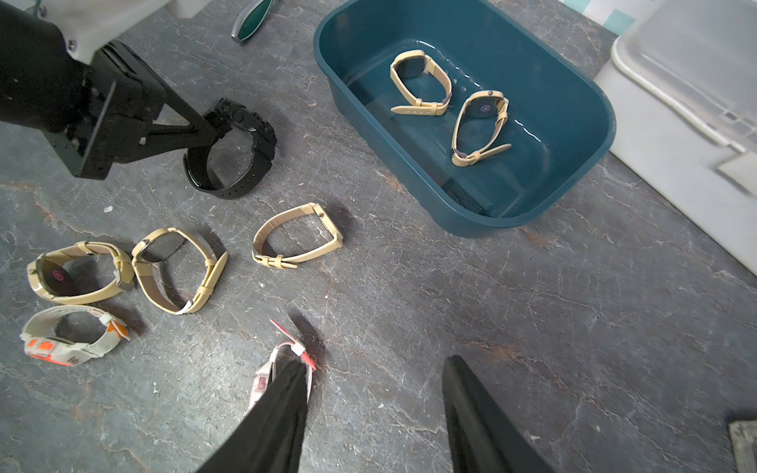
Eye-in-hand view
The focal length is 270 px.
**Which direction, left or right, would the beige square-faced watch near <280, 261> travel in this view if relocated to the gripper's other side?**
right

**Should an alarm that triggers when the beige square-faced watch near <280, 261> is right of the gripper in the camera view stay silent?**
yes

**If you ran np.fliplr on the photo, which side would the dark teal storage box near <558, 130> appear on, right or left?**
left

